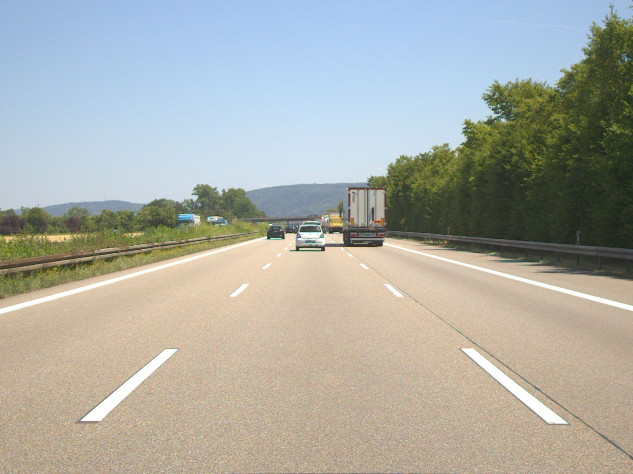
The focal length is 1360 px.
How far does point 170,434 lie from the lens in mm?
9721

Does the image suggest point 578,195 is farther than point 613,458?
Yes

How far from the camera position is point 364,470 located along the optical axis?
27.2 ft

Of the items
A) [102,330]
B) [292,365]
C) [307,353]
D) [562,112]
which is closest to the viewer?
[292,365]

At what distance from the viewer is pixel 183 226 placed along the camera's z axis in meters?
77.0

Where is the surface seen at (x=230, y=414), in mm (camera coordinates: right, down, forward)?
(-678, 1390, 10648)

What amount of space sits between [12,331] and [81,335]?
3.97ft

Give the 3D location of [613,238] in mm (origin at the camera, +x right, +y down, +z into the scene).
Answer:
(11190, 71, 50957)

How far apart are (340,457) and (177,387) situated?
3.94m

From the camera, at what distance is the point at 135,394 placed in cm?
1197

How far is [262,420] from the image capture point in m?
10.4

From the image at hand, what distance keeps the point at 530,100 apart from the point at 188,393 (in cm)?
6917

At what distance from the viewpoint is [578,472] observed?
8.25 meters

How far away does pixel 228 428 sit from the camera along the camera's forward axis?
32.7 ft

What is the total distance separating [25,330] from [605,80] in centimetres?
4489

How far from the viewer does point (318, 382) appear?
1292 cm

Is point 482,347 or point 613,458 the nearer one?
point 613,458

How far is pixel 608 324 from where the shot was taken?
2029cm

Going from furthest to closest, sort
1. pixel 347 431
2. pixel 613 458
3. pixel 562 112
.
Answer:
pixel 562 112, pixel 347 431, pixel 613 458

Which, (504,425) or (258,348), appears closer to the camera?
(504,425)

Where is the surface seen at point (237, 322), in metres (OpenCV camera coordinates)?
(-1.18, 1.29, 20.39)

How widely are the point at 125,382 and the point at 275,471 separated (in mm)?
4850

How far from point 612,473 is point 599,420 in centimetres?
230
